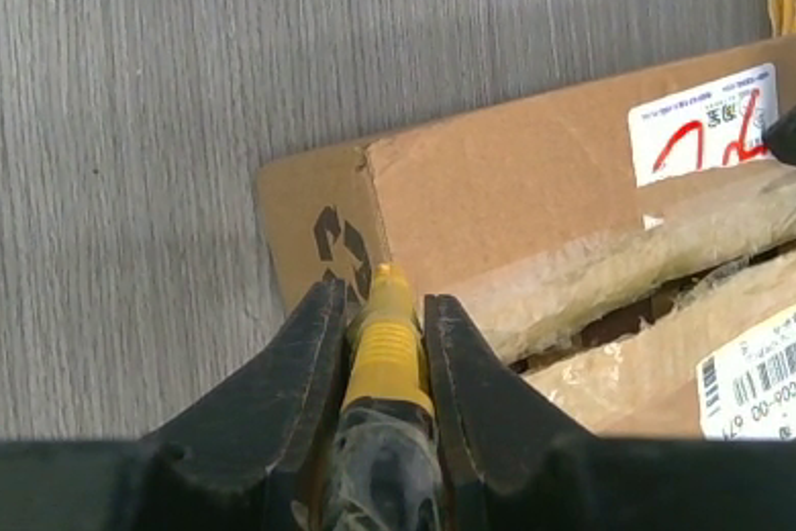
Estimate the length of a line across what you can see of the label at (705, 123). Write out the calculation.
Actual span ≈ 2.8 cm
Edge pixels: (697, 86), (715, 165)
Span in the image = √((715 - 697)² + (165 - 86)²) = 81 px
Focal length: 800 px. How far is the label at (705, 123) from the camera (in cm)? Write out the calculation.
Distance from the camera = focal length × actual span / span in the image = 800 × 2.8 / 81 = 27.7 cm
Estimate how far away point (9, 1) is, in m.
0.249
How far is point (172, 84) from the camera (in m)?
0.273
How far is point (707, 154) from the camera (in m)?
0.268
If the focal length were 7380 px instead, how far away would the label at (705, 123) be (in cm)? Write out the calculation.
Distance from the camera = focal length × actual span / span in the image = 7380 × 2.8 / 81 = 255.1 cm
